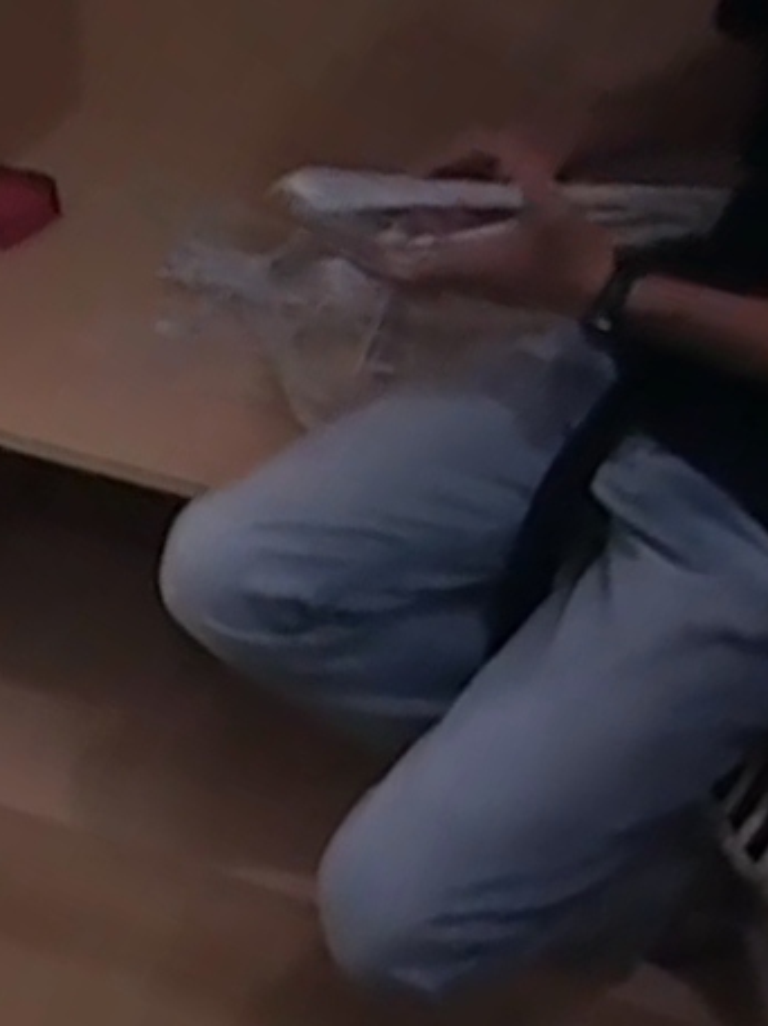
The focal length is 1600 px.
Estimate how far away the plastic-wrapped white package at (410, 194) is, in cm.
94.0
